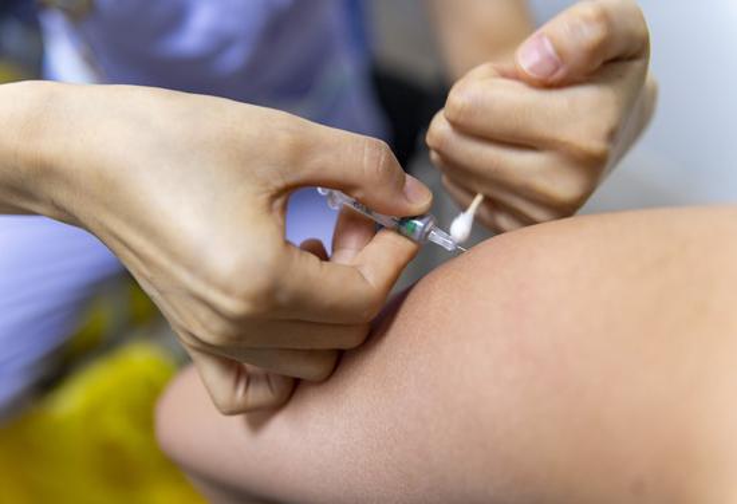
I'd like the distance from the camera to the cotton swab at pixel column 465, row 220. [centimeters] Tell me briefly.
The depth of the cotton swab at pixel column 465, row 220 is 43.8 centimeters.
